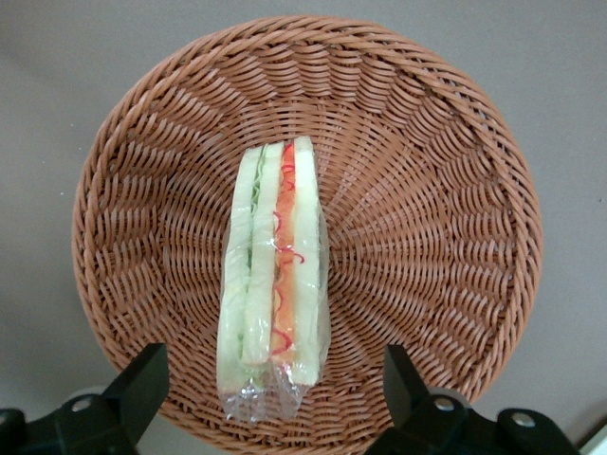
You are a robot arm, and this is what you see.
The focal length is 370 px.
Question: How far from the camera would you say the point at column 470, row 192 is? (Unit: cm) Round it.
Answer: 24 centimetres.

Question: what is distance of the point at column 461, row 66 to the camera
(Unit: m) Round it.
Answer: 0.25 metres.

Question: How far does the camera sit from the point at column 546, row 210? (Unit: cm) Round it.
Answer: 27 centimetres.

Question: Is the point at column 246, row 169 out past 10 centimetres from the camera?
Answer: Yes.

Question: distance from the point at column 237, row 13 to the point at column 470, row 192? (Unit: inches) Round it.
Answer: 8 inches.

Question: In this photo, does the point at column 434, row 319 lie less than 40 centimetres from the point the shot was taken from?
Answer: Yes.

